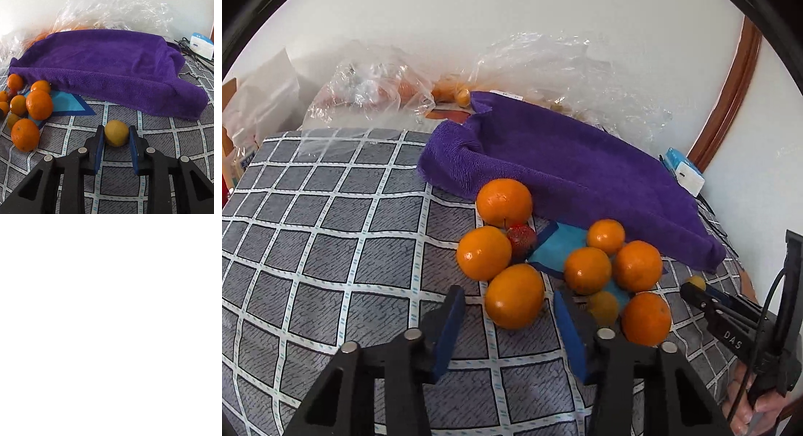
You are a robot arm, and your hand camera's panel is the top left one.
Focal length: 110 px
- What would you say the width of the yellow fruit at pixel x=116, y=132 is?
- Just about 2.3 cm.
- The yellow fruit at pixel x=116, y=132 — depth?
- I'd estimate 10.0 cm.
